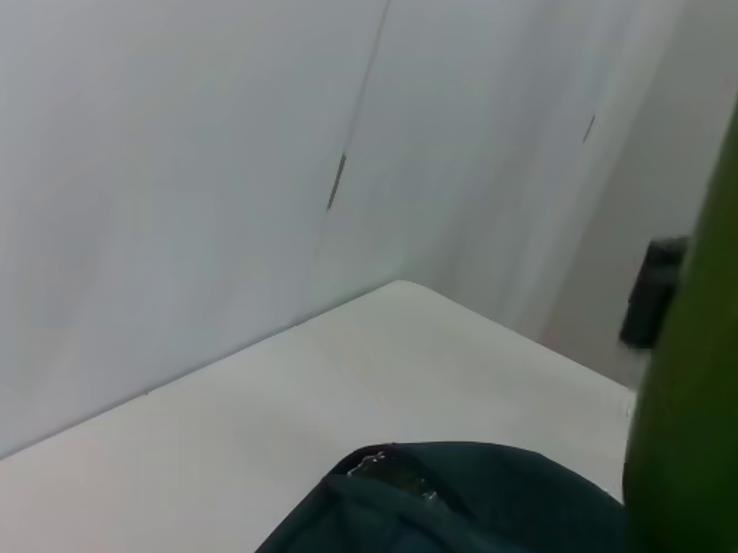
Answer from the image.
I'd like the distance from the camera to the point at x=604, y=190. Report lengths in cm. 176.2 centimeters
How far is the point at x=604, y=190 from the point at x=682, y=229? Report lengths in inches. 6.7 inches
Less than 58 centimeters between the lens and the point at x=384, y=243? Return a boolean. false
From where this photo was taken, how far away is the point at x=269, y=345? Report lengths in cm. 67.4 centimeters
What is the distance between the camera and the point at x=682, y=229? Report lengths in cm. 171.4 centimeters
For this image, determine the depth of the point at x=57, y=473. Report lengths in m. 0.474 meters
